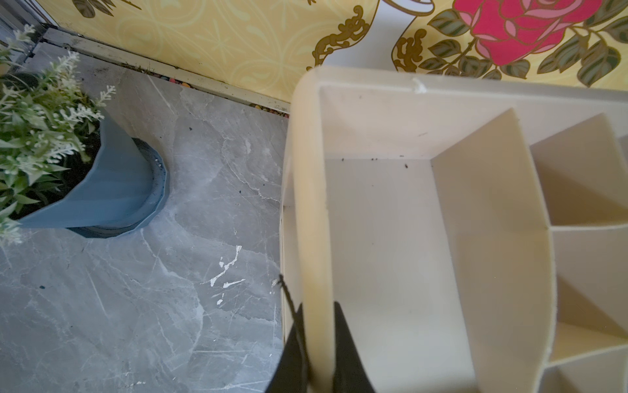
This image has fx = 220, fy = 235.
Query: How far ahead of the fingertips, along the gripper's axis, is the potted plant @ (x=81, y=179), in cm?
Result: 11.8 cm
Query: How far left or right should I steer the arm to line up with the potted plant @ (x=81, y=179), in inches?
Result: 8.3 in left
